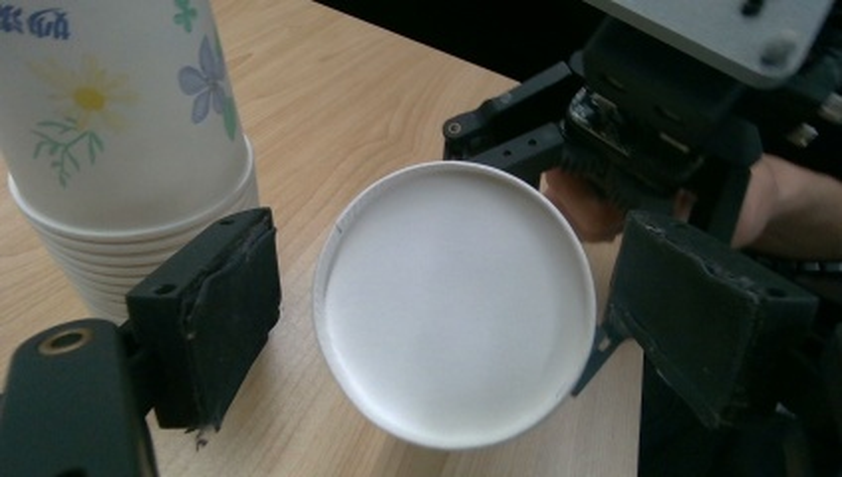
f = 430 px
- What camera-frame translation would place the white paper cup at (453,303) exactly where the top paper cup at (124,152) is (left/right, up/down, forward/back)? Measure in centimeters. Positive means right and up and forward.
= -8.6, 3.6, 2.4
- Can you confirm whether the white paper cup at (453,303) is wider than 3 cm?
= yes
